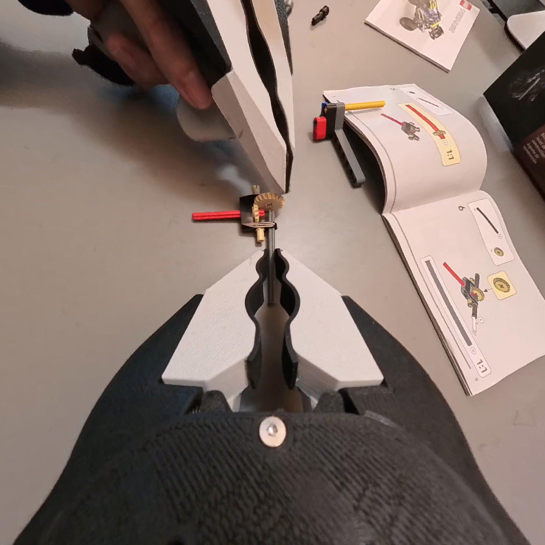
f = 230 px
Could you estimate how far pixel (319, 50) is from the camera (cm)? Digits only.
22.0
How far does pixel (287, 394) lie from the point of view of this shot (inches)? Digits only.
5.3
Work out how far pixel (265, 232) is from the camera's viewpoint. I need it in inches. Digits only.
6.3
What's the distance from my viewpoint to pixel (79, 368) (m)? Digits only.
0.121
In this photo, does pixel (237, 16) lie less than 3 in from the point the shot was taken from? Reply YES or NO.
NO
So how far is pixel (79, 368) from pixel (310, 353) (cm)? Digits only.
12.7
